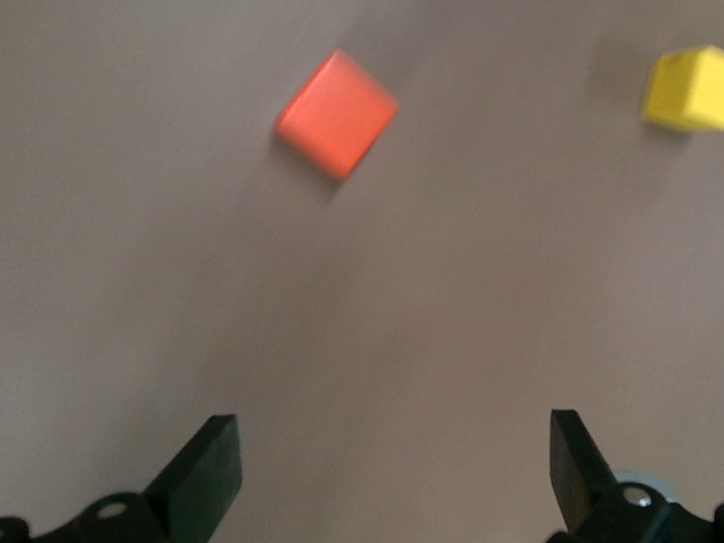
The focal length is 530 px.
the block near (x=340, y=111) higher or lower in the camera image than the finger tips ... higher
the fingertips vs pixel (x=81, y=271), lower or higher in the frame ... lower
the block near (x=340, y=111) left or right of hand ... left
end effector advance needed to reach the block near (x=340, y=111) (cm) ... 15
